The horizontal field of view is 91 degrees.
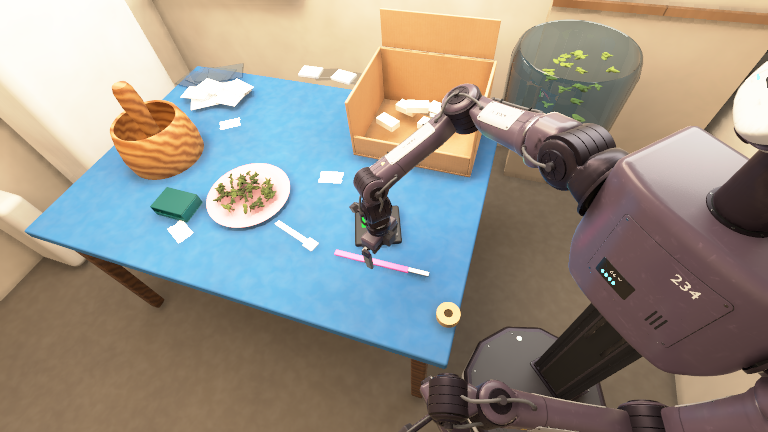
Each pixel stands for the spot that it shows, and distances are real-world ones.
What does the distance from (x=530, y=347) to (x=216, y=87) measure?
1846 mm

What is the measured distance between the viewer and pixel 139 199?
4.822 feet

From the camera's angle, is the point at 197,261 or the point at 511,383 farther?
the point at 511,383

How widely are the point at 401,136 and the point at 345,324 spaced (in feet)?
2.696

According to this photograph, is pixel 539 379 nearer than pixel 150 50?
Yes

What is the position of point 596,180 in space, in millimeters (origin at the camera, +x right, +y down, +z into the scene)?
(329, -55, 582)

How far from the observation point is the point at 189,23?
2584 mm

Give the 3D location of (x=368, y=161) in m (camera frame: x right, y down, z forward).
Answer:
(-0.063, -0.220, 1.517)

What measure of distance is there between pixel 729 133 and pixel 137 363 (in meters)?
2.952

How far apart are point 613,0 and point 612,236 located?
1387mm

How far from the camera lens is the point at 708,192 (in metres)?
0.488

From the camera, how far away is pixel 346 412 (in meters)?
1.649

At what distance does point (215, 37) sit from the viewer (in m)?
2.608

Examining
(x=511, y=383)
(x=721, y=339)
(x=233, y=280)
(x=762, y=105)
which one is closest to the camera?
(x=762, y=105)

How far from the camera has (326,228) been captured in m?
1.333

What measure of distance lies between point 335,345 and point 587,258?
1428 mm

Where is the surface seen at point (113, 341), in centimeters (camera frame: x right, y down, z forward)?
(-137.3, 63.7, 190.5)

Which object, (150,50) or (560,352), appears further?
(150,50)

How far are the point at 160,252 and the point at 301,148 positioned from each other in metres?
0.658

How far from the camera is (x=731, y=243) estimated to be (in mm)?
443

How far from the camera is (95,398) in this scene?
68.76 inches

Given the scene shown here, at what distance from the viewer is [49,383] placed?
1.800 metres

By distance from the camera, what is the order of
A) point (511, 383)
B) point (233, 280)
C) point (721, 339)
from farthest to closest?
1. point (511, 383)
2. point (233, 280)
3. point (721, 339)
